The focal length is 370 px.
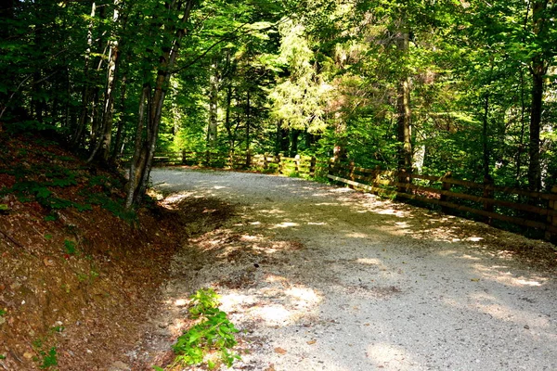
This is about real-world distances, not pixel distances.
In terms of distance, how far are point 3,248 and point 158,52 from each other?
136 inches

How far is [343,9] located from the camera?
14.2m

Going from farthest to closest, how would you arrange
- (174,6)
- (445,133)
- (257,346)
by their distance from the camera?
(445,133)
(174,6)
(257,346)

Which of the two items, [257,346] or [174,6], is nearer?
[257,346]

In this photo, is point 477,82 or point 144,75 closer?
point 144,75

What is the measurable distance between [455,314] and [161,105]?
19.9 feet

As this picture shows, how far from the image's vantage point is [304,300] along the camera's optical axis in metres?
4.71

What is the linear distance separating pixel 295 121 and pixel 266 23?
4.41 metres

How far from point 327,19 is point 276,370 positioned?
964 cm

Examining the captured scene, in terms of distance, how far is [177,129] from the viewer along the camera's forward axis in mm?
29859

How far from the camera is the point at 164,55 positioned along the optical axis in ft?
23.3

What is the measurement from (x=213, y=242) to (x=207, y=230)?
106cm

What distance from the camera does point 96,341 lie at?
3.75 m

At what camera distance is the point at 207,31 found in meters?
14.5

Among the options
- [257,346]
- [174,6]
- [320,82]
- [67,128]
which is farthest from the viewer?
[320,82]

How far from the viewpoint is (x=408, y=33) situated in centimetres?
1201

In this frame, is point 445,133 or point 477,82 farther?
point 445,133

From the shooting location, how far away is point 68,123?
10.2 m

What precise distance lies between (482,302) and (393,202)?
6.92 metres

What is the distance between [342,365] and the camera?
133 inches

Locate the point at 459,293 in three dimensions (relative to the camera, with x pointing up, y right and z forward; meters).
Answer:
(-1.39, 2.33, 4.80)

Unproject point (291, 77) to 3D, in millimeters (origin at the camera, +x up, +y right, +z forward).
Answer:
(5369, 668, 18578)

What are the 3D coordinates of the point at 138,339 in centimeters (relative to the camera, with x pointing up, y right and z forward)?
(-168, -153, 410)
